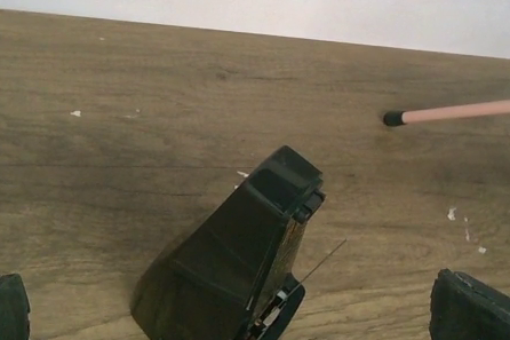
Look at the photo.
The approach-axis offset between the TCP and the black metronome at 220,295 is 0.12 m.
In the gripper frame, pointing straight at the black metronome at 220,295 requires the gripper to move down.
